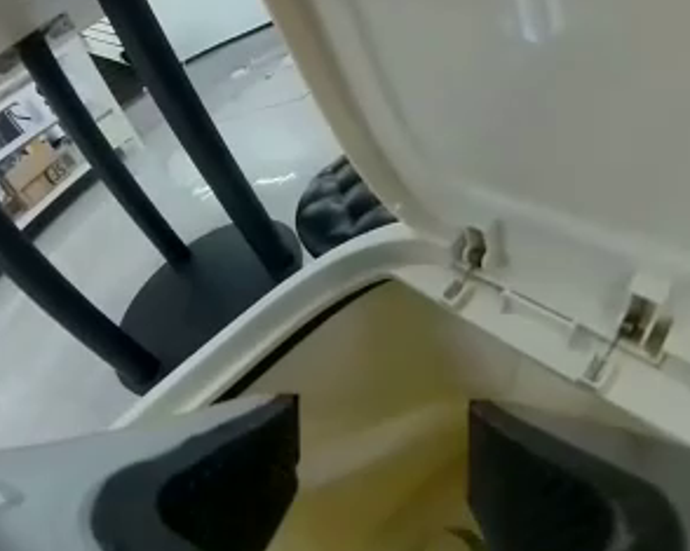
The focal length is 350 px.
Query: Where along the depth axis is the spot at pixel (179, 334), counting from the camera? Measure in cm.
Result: About 78.2 cm from the camera.
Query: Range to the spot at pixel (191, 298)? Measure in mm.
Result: Depth: 854 mm.
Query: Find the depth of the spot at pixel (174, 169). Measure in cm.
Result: I'd say 178.9 cm.
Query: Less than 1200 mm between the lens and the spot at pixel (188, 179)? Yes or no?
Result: No
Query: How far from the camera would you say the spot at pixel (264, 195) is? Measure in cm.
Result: Maybe 108.7 cm.
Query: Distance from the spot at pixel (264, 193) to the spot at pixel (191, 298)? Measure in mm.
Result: Roughly 421 mm in a straight line.
